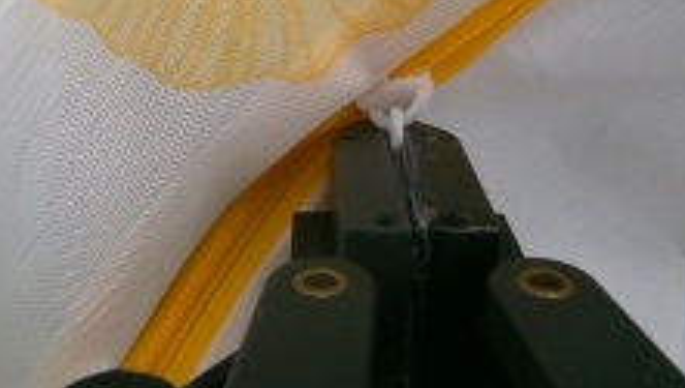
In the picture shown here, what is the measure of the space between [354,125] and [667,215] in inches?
3.45

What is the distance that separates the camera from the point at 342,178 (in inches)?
3.58

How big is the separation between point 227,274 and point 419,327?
1.33 inches

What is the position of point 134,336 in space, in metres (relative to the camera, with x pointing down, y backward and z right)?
(0.020, -0.096, -0.030)

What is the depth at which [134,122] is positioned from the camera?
0.312 ft

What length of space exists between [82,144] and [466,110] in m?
0.07

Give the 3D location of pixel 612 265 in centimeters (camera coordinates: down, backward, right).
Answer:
(1.6, -15.2, 6.0)

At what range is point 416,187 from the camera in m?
0.09

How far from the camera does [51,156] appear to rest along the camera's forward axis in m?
0.10

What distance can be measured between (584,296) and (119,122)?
0.07 meters

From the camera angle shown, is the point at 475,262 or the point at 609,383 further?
the point at 475,262

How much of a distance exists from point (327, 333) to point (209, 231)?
41mm

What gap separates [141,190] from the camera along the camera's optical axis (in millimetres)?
87

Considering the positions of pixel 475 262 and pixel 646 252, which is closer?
pixel 475 262

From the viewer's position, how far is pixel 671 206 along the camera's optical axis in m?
0.15

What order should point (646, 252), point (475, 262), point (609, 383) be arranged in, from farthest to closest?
1. point (646, 252)
2. point (475, 262)
3. point (609, 383)

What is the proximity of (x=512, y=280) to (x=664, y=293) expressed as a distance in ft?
0.34

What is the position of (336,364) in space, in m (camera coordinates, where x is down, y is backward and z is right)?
(0.015, -0.060, -0.001)

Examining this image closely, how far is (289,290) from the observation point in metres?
0.07

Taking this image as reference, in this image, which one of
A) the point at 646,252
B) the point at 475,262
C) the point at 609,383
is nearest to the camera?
the point at 609,383

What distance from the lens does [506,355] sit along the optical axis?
0.07m

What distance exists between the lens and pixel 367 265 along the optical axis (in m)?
0.08

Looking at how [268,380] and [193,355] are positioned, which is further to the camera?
[193,355]
